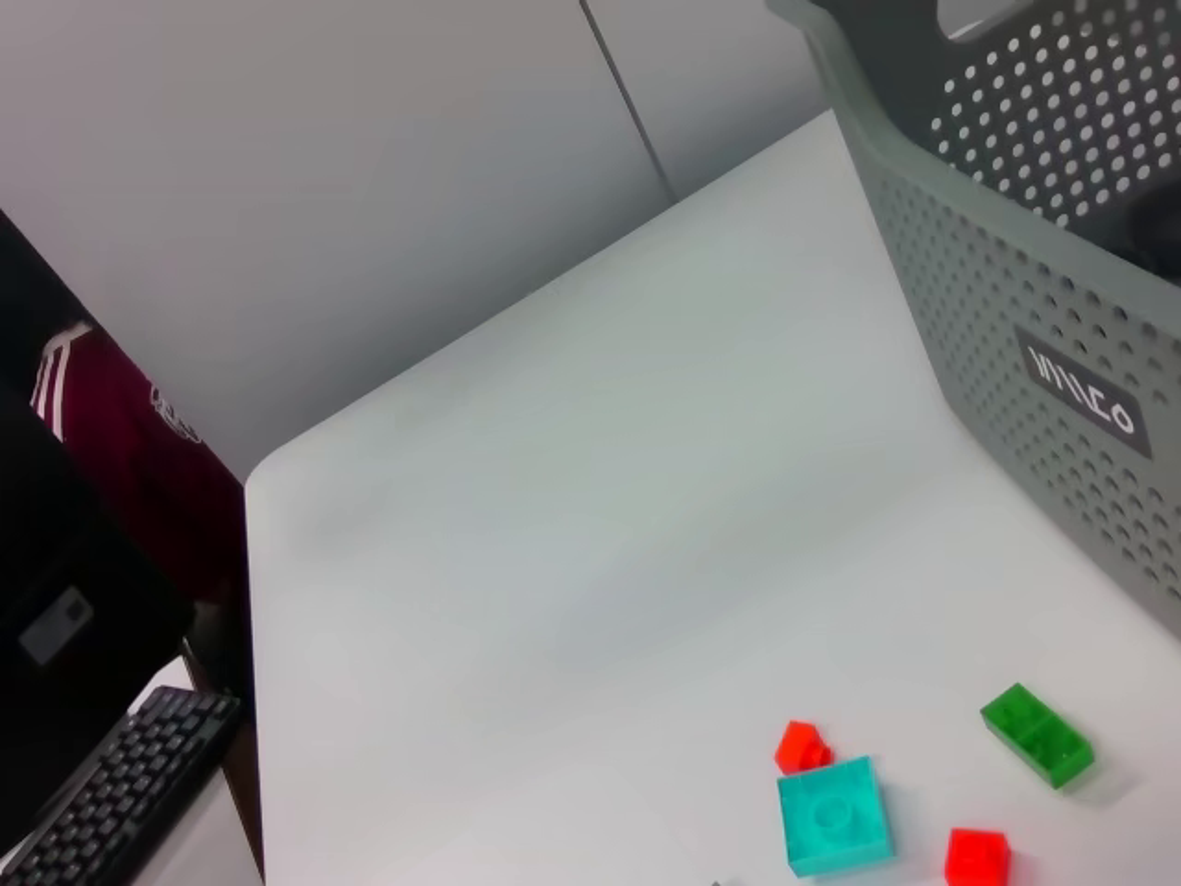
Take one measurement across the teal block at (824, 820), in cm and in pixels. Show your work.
Physical size ~ 3.3 cm
Edges: (784, 830), (884, 807)
Size in the image = sqrt((884 - 784)**2 + (830 - 807)**2) = 103 px
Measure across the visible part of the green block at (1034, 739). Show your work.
Physical size ~ 1.7 cm
Edges: (1020, 755), (1059, 713)
Size in the image = sqrt((1059 - 1020)**2 + (755 - 713)**2) = 57 px
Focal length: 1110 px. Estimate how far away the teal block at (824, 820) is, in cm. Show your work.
Depth = focal length * physical size / size in the image = 1110 * 3.3 / 103 = 35.6 cm
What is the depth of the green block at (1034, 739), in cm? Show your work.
Depth = focal length * physical size / size in the image = 1110 * 1.7 / 57 = 33.1 cm
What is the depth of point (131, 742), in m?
0.874
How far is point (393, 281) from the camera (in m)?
0.784
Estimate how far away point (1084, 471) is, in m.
0.338
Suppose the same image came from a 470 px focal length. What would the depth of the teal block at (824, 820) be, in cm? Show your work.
Depth = focal length * physical size / size in the image = 470 * 3.3 / 103 = 15.1 cm
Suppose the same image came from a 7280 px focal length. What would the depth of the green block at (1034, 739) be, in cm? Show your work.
Depth = focal length * physical size / size in the image = 7280 * 1.7 / 57 = 217.1 cm
